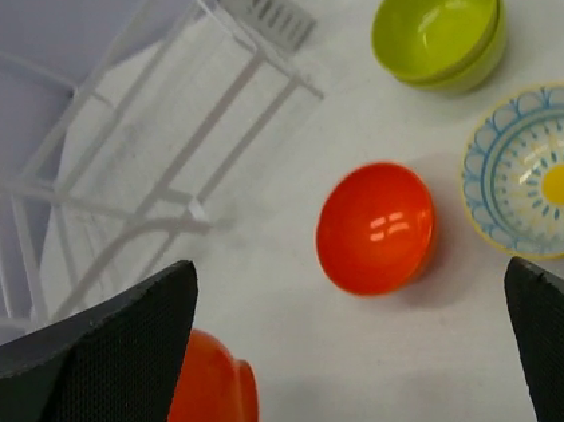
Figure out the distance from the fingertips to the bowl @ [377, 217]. The fingertips are 31.7 cm from the bowl @ [377, 217].
